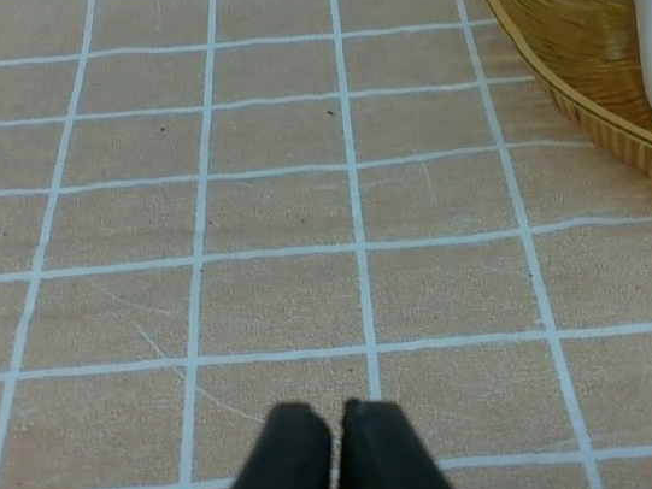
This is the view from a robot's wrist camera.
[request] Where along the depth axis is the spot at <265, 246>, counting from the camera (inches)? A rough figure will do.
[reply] 13 in.
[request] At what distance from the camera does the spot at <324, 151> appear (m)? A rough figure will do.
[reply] 0.35 m.
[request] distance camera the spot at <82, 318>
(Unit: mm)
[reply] 303 mm.
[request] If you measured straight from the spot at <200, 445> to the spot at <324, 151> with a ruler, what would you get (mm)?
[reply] 117 mm.
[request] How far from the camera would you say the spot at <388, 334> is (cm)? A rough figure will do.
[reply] 29 cm.
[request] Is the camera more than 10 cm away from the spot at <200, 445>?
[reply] Yes.
